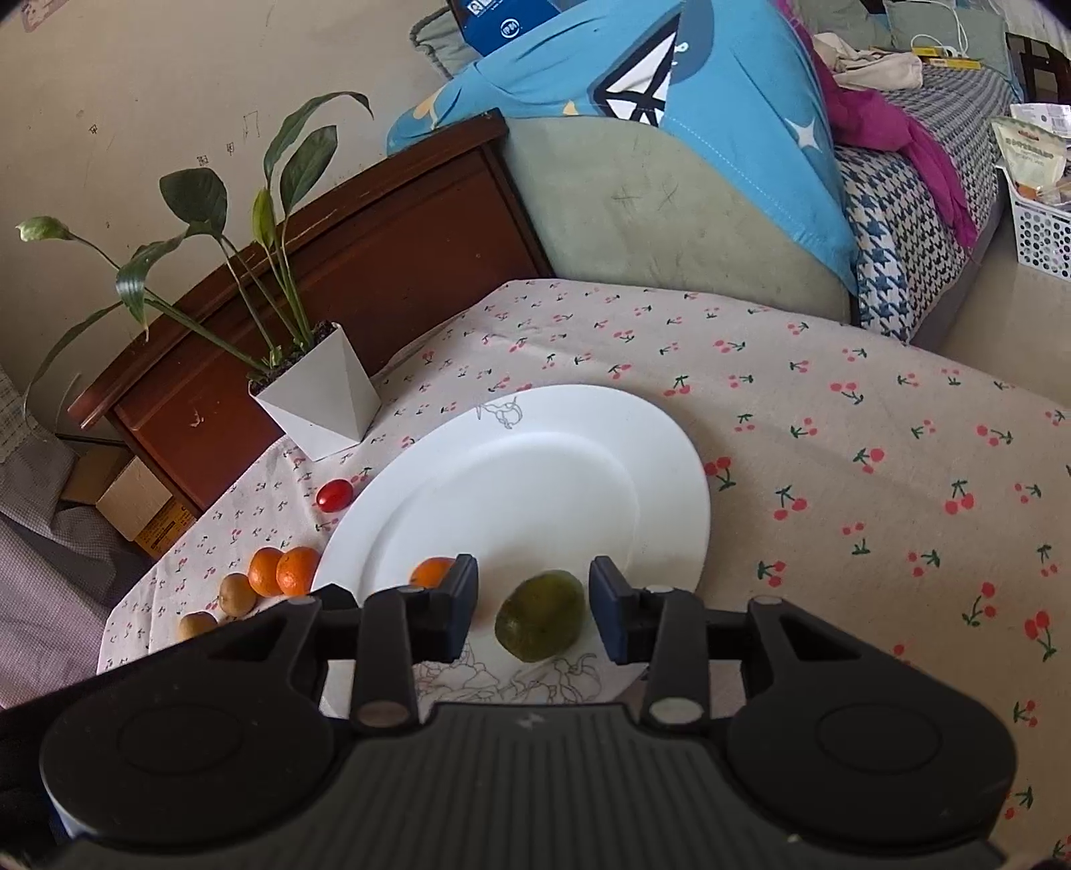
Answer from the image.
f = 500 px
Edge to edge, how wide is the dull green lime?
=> 0.036 m
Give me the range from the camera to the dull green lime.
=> 0.163 m
